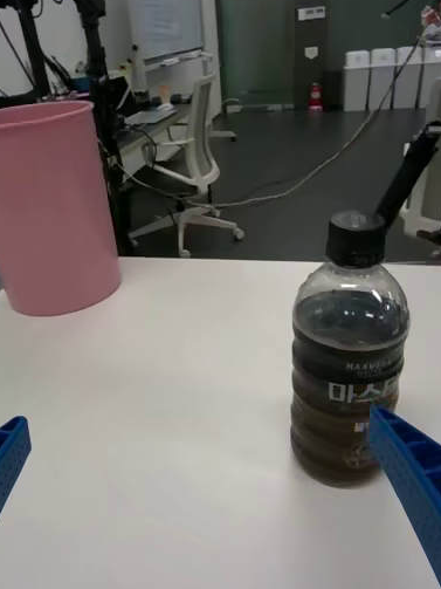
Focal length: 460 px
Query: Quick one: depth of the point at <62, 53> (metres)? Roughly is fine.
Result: 2.76 metres
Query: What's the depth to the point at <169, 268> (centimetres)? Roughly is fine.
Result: 63 centimetres
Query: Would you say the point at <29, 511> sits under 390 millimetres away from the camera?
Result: yep
